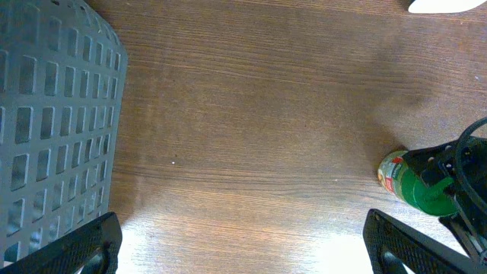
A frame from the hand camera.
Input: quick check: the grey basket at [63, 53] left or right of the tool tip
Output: left
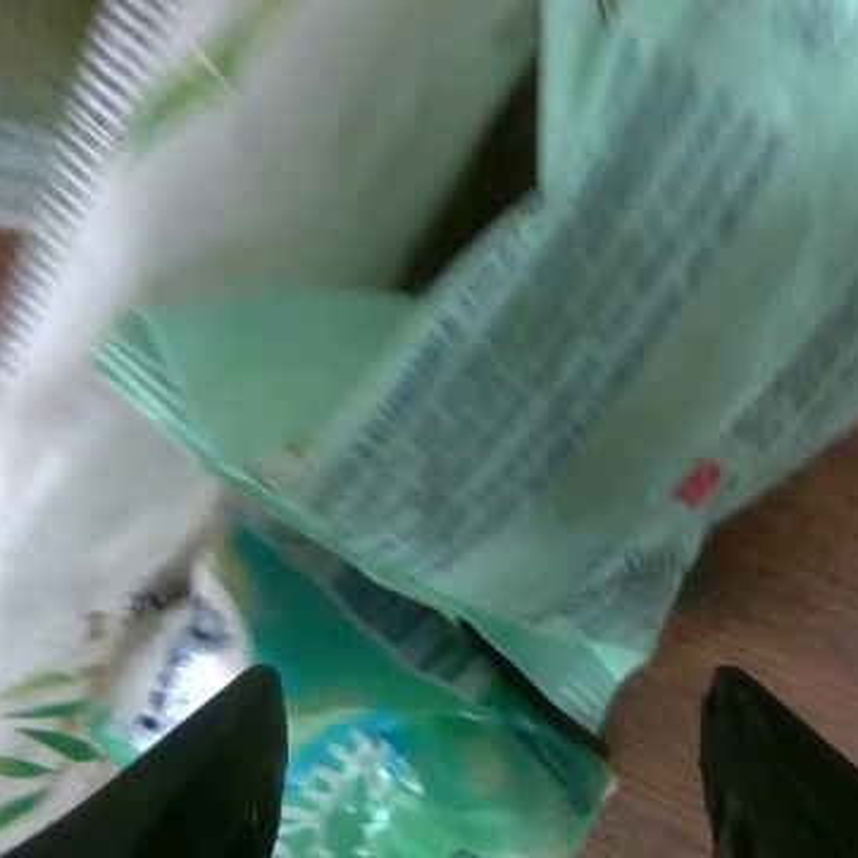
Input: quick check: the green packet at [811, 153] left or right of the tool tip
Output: right
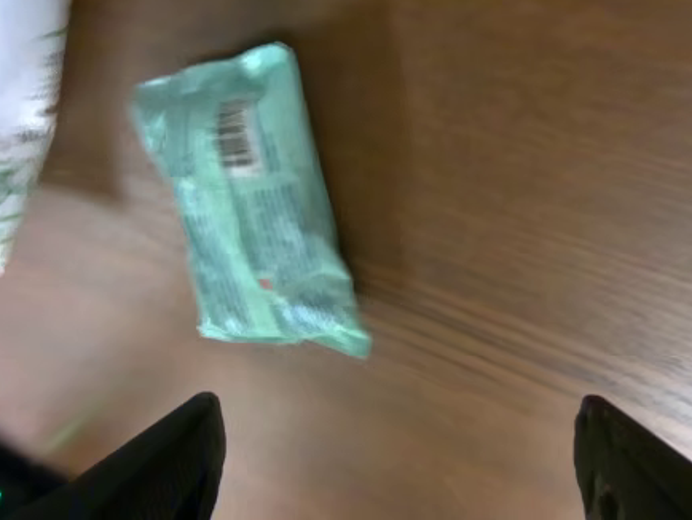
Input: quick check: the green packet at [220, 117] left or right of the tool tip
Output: left
